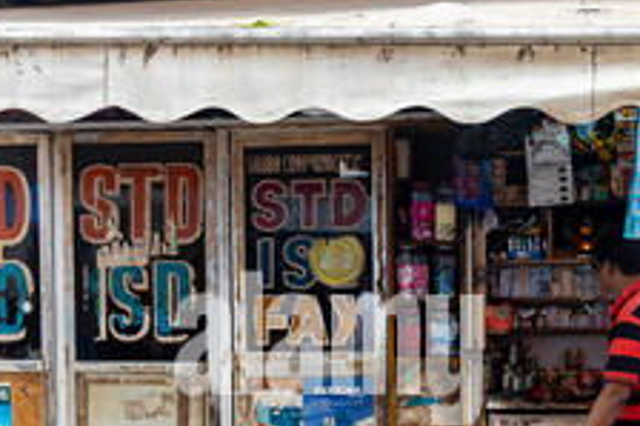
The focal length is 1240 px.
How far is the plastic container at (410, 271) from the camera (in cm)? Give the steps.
Opposite edges: (410, 247), (410, 295)
Physical size ≈ 24.0 cm
Apparent size = 295 − 247 = 48 px
Depth = focal length × physical size ÷ apparent size = 1240 × 24.0 ÷ 48 = 620.0 cm
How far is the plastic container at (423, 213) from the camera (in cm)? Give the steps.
Opposite edges: (422, 186), (421, 242)
Physical size ≈ 27.8 cm
Apparent size = √((422 − 421)² + (242 − 186)²) = 56 px
Depth = focal length × physical size ÷ apparent size = 1240 × 27.8 ÷ 56 = 615.6 cm
